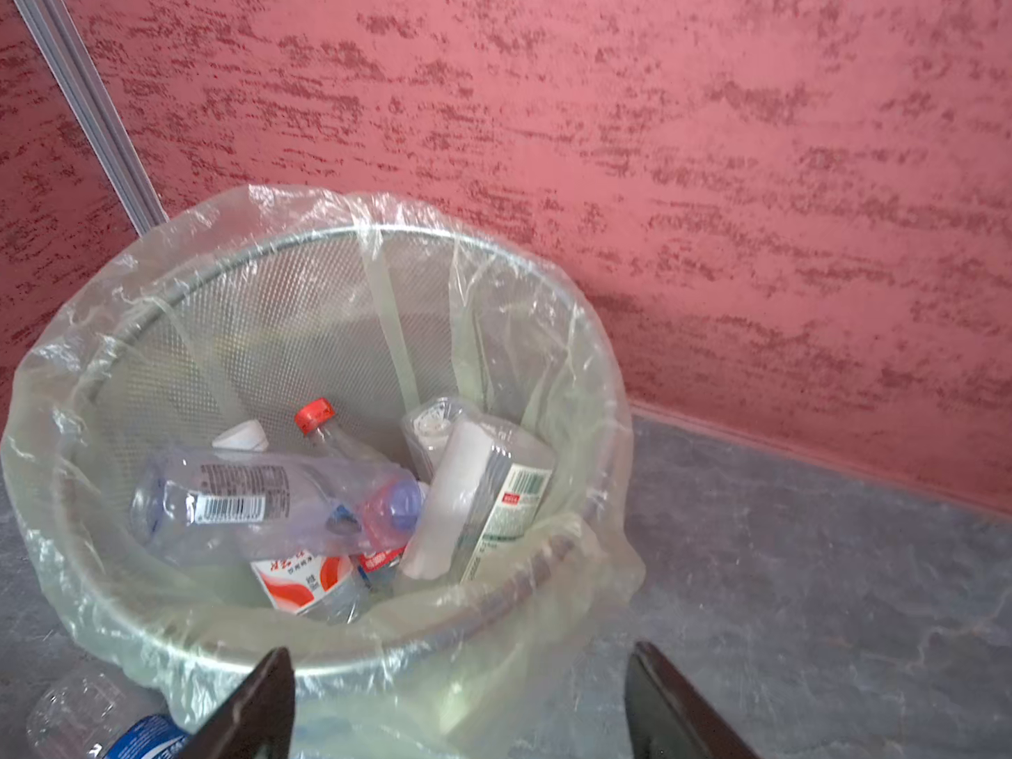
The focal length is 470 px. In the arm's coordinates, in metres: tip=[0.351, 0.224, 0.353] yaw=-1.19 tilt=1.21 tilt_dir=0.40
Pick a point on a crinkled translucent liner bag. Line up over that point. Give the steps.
Crinkled translucent liner bag: pixel (289, 297)
Where the gripper would land: (464, 757)
Gap right in the image ≈ -0.117 m
Gap up in the image ≈ 0.247 m
Image right, in the arm's axes = (cos(yaw), sin(yaw)) = (cos(-1.19), sin(-1.19)) = (0.372, -0.928)
Image up, in the arm's axes = (-sin(yaw), cos(yaw)) = (0.928, 0.372)
Move = gap right × image right + gap up × image up = -0.117 × (0.372, -0.928) + 0.247 × (0.928, 0.372) = (0.186, 0.200) m
Target = tip + move = (0.351, 0.224) + (0.186, 0.200) = (0.537, 0.424) m
Length of the move = √(0.186² + 0.200²) = 0.273 m
Lined up before the move (within 0.02 m)? 0.273 ≥ 0.02, so no
